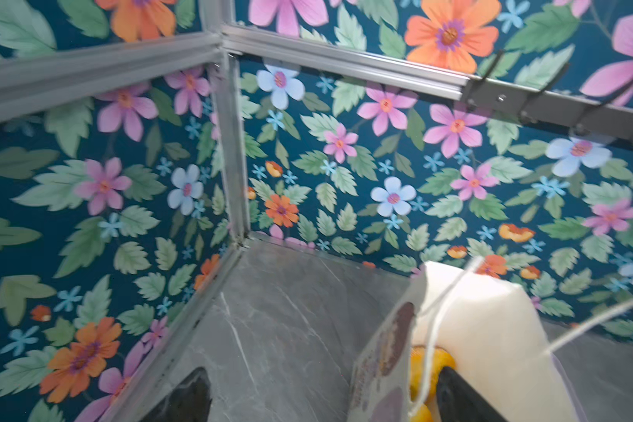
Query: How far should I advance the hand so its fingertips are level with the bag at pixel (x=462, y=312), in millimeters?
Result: 175 mm more.
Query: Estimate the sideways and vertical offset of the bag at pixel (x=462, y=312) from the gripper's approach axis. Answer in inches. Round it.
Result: Go 7 in right and 5 in down.
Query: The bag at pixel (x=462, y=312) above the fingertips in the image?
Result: Yes.
